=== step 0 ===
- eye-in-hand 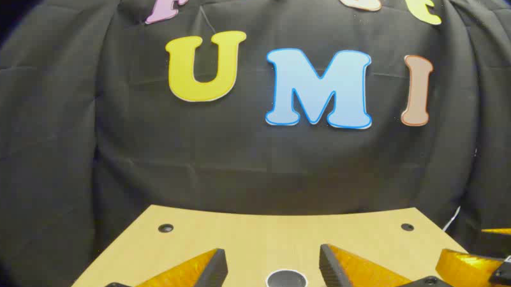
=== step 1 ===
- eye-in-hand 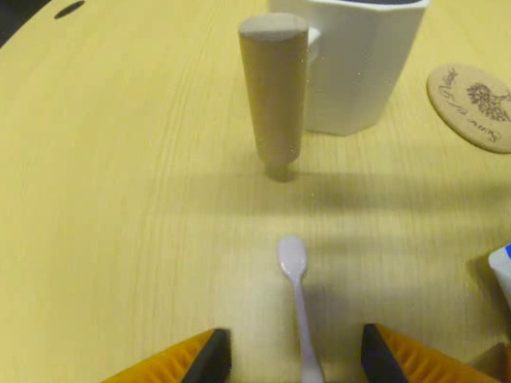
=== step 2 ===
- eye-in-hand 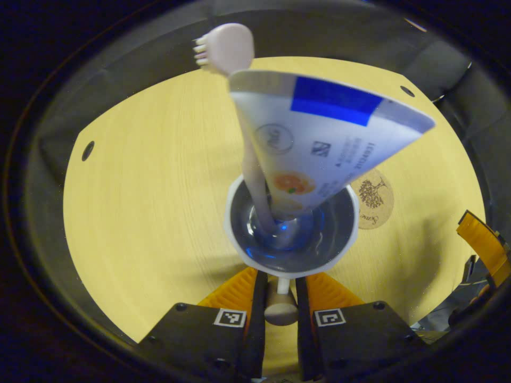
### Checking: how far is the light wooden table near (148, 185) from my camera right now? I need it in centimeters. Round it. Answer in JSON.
{"estimate_cm": 21}

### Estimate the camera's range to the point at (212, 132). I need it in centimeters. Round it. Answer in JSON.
{"estimate_cm": 21}

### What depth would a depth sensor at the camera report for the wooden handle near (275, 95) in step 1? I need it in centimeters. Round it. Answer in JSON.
{"estimate_cm": 10}

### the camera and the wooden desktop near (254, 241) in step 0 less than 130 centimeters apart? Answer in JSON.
{"estimate": true}

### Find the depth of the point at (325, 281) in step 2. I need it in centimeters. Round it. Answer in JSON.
{"estimate_cm": 10}

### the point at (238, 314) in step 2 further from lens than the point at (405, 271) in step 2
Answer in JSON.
{"estimate": false}

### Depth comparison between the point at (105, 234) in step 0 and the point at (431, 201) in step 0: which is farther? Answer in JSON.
{"estimate": "point at (105, 234) in step 0"}

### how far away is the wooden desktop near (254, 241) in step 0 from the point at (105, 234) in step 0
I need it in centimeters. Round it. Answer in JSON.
{"estimate_cm": 91}

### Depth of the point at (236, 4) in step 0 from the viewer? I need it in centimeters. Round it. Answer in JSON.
{"estimate_cm": 61}

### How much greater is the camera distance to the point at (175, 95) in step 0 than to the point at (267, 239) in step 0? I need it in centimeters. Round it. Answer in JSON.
{"estimate_cm": 11}

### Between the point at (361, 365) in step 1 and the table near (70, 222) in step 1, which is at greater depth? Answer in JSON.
{"estimate": "table near (70, 222) in step 1"}

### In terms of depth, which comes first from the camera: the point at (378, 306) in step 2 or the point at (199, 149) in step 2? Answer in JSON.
{"estimate": "point at (378, 306) in step 2"}

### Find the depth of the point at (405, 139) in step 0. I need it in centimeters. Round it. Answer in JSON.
{"estimate_cm": 64}

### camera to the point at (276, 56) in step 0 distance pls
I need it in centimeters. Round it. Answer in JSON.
{"estimate_cm": 65}

